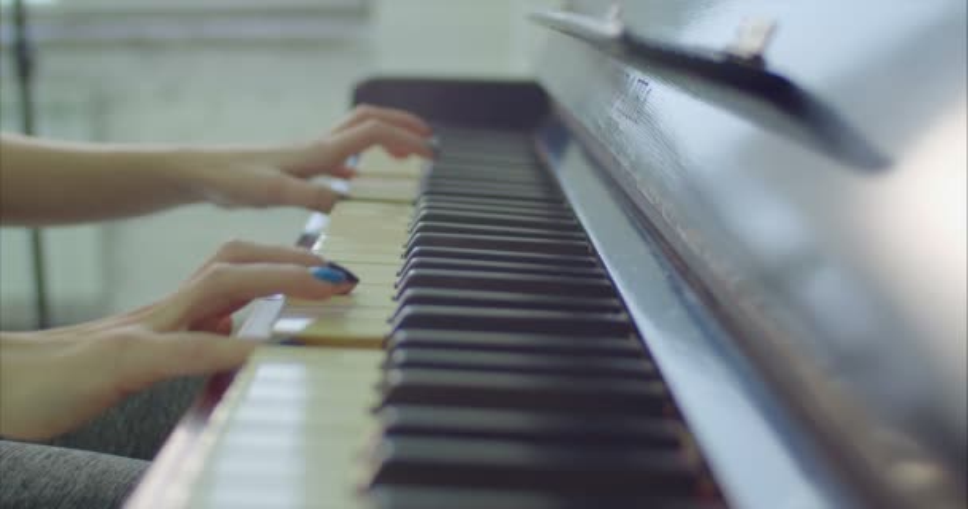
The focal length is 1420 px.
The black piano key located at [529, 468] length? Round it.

9cm.

